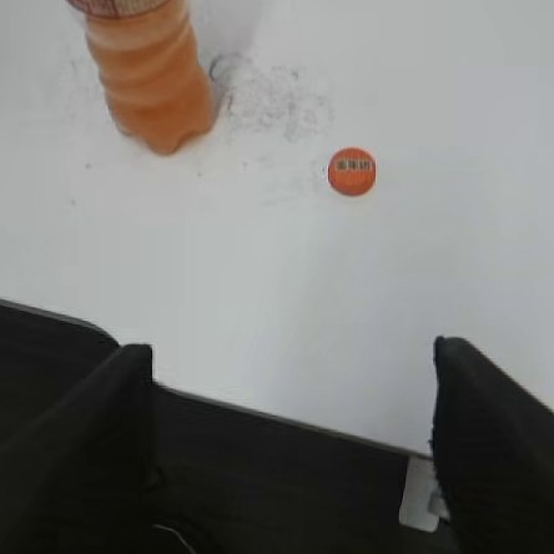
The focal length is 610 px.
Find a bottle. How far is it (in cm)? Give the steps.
Position in the image: (154, 81)
Endpoints: (100, 76), (195, 38)
Span in pixels = √((195 - 100)² + (76 - 38)²) = 102 px
Actual span ≈ 5.4 cm
Distance from the camera = focal length · actual span / span in pixels = 610 · 5.4 / 102 = 32.3 cm
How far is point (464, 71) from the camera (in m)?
0.413
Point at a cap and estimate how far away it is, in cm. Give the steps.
Position in the image: (353, 172)
Endpoints: (327, 172), (376, 172)
Span in pixels = 376 - 327 = 49 px
Actual span ≈ 2.9 cm
Distance from the camera = focal length · actual span / span in pixels = 610 · 2.9 / 49 = 36.1 cm
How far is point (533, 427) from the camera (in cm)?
8.6
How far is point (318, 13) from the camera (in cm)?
43.3
